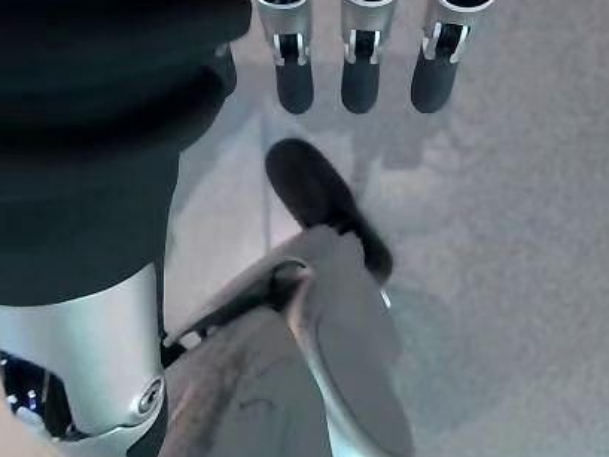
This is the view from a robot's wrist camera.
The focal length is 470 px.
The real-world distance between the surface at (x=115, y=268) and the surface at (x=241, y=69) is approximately 50 centimeters.
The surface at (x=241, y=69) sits 55 centimeters from the camera.
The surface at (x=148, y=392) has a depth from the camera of 11 centimeters.
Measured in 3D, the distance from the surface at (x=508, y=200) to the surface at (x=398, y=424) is 40 centimeters.
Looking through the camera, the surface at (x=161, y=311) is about 11 centimeters away.
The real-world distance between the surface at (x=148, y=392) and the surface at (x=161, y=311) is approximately 2 centimeters.
